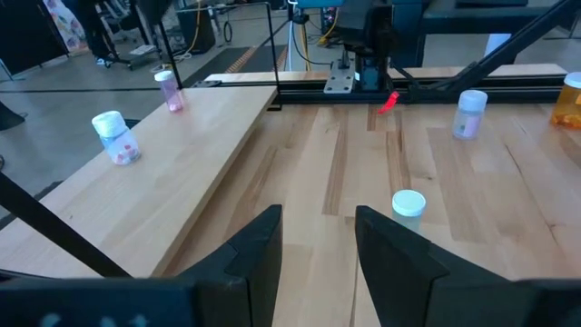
Which is nearer in depth, the shelf at <196, 173> or the spot at <109, 83>? The shelf at <196, 173>
Give the depth of the spot at <87, 23> relative to the camera. (in feet) 11.8 ft
Distance, the spot at <139, 34> to the shelf at <196, 173> (feet)? 16.2 ft
What depth does the camera see the spot at <139, 34> at (feet)? 14.2 ft
